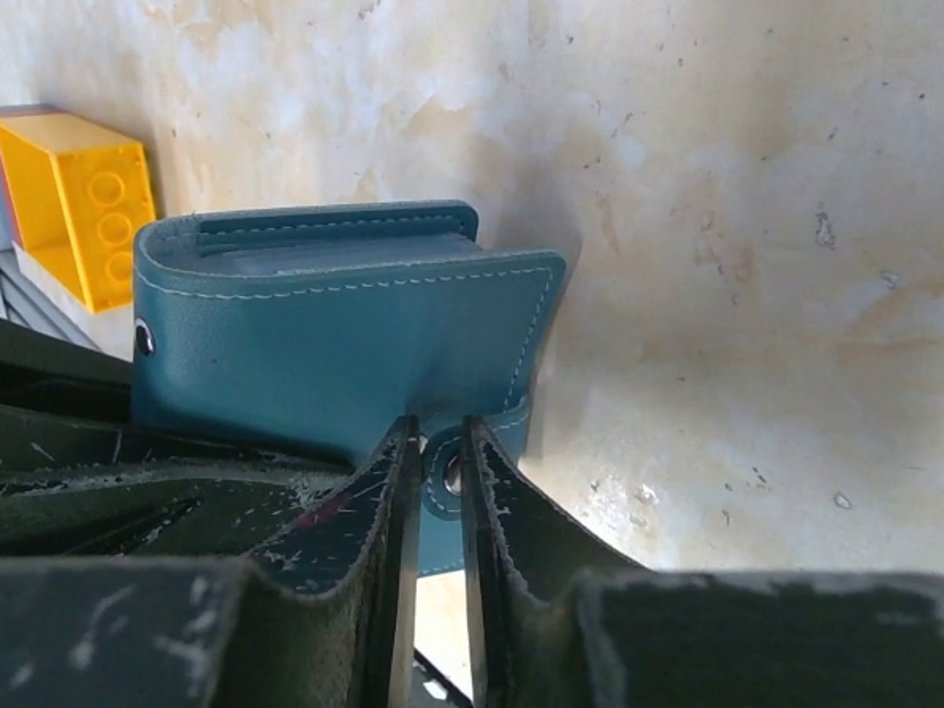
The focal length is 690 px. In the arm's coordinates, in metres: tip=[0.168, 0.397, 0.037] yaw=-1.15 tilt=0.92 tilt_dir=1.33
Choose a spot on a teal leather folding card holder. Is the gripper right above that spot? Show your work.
Teal leather folding card holder: pixel (333, 319)
Going straight down, the gripper lands at: (443, 427)
Error right in the picture ≈ 0.000 m
Error up in the picture ≈ 0.031 m
Picture right, in the arm's axes = (cos(yaw), sin(yaw)) = (cos(-1.15), sin(-1.15)) = (0.408, -0.913)
Picture up, in the arm's axes = (-sin(yaw), cos(yaw)) = (0.913, 0.408)
Move = error right × picture right + error up × picture up = 0.000 × (0.408, -0.913) + 0.031 × (0.913, 0.408) = (0.028, 0.013) m
Target = tip + move = (0.168, 0.397) + (0.028, 0.013) = (0.196, 0.410) m
Distance to move = √(0.028² + 0.013²) = 0.031 m
Lined up (within 0.02 m)? 0.031 ≥ 0.02, so no
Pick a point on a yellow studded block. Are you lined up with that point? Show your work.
Yellow studded block: pixel (76, 170)
Going straight down, the gripper lands at: (443, 427)
Error right in the picture ≈ -0.187 m
Error up in the picture ≈ 0.039 m
Picture right, in the arm's axes = (cos(yaw), sin(yaw)) = (cos(-1.15), sin(-1.15)) = (0.408, -0.913)
Picture up, in the arm's axes = (-sin(yaw), cos(yaw)) = (0.913, 0.408)
Move = error right × picture right + error up × picture up = -0.187 × (0.408, -0.913) + 0.039 × (0.913, 0.408) = (-0.041, 0.187) m
Target = tip + move = (0.168, 0.397) + (-0.041, 0.187) = (0.127, 0.584) m
Distance to move = √((-0.041)² + 0.187²) = 0.191 m
Lined up (within 0.02 m)? 0.191 ≥ 0.02, so no
